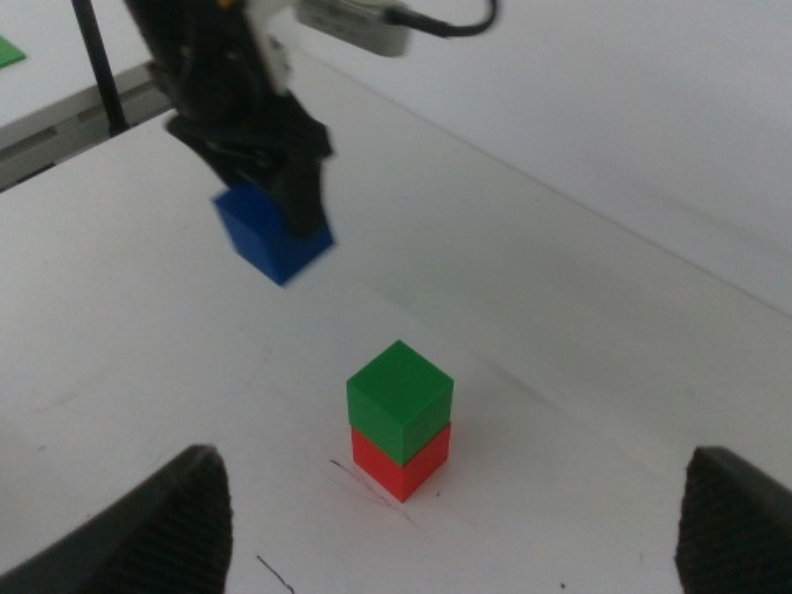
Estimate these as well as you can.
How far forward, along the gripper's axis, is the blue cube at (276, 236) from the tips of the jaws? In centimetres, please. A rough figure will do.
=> 31
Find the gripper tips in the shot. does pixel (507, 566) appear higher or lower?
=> lower
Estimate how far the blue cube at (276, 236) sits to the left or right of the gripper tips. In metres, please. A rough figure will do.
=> left 0.09
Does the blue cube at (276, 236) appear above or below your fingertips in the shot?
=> above
